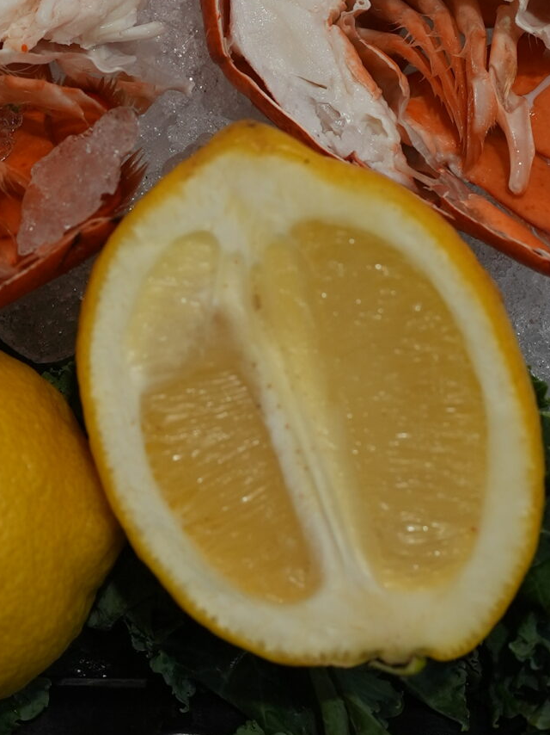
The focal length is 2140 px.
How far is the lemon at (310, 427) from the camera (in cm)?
34.4
